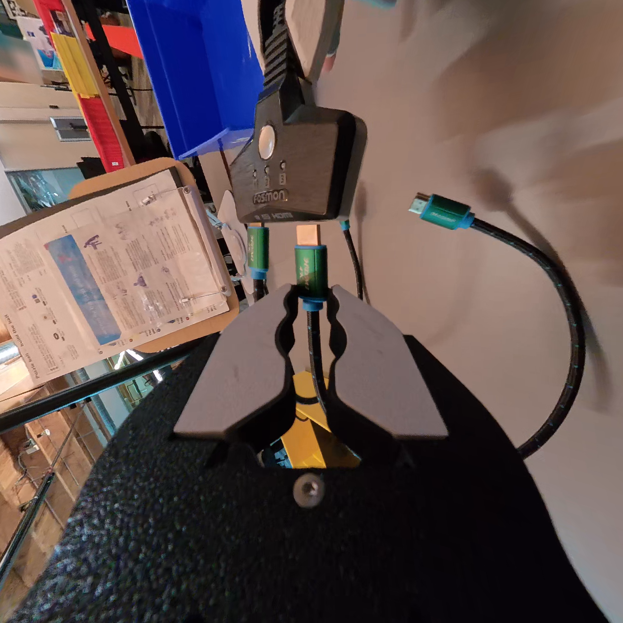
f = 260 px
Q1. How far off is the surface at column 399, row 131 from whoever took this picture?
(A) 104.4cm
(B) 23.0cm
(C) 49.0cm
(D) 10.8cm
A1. (B) 23.0cm

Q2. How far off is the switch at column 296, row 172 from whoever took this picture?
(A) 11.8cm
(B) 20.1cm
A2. (A) 11.8cm

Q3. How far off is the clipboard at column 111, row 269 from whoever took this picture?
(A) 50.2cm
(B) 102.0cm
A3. (A) 50.2cm

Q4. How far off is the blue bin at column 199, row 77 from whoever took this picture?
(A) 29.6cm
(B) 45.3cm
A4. (B) 45.3cm

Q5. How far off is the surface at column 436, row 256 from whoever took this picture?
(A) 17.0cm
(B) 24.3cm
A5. (B) 24.3cm

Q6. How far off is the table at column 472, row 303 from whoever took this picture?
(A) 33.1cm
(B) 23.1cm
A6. (B) 23.1cm

